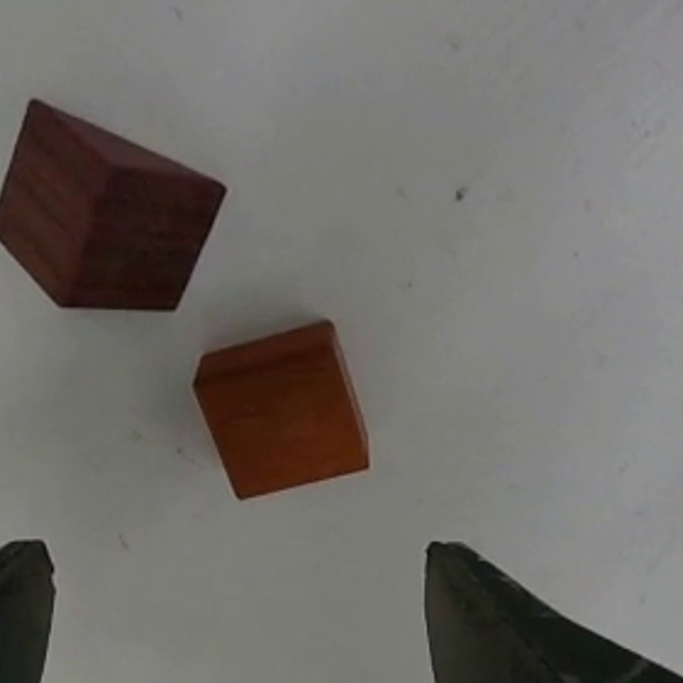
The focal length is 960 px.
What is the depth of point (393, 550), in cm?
22.5
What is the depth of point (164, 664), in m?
0.25
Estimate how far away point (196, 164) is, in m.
0.18
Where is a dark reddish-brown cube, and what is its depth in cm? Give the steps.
Position in the image: (106, 223)
Opposite edges: (5, 183), (194, 268)
Size in pixels = sqrt((194 - 5)**2 + (268 - 183)**2) = 207 px
Physical size ~ 4.0 cm
Distance = focal length * physical size / size in pixels = 960 * 4.0 / 207 = 18.6 cm
